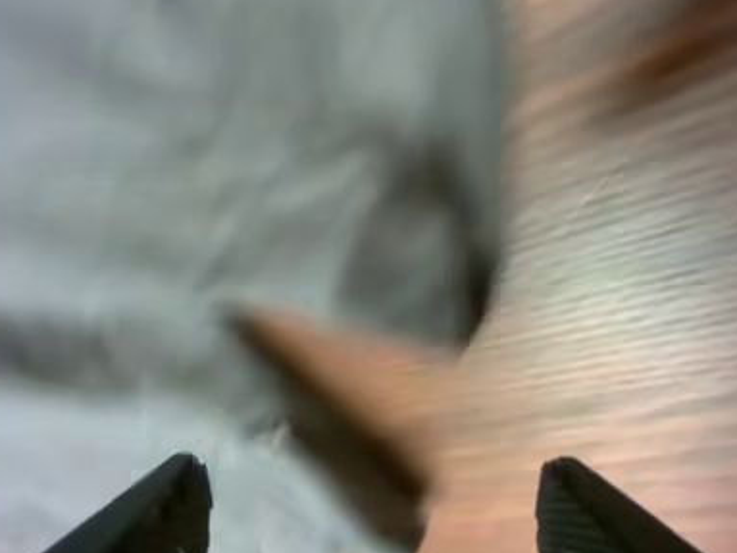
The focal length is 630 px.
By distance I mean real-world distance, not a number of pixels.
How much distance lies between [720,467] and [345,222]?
0.366 ft

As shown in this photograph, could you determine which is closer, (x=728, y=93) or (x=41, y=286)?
(x=728, y=93)

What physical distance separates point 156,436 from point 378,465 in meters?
0.100

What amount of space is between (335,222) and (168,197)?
0.166 ft

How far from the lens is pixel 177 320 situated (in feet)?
0.668

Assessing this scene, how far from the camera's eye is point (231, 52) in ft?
0.449

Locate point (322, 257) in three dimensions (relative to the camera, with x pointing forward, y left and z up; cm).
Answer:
(16.3, 1.2, 0.5)

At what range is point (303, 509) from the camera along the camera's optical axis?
24.2 cm

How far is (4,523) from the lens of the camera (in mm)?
405

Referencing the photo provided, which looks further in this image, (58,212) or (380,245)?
(58,212)

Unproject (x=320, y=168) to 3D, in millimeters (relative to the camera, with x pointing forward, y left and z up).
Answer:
(147, 11, 25)

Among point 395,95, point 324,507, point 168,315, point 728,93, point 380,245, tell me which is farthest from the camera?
point 324,507

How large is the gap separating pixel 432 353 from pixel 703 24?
0.100 metres

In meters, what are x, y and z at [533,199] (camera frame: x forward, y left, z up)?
(0.131, -0.035, 0.016)

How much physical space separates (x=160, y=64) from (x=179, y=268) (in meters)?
0.064

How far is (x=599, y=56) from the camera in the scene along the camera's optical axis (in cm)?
11.0

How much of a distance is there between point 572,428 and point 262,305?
0.304 feet

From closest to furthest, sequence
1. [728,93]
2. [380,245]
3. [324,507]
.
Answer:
[728,93]
[380,245]
[324,507]

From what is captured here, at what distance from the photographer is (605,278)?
0.446 ft

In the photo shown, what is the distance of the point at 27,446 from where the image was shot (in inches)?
12.35

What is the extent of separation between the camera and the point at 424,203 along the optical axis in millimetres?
142

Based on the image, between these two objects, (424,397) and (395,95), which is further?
(424,397)

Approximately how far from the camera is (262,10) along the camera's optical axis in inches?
5.05
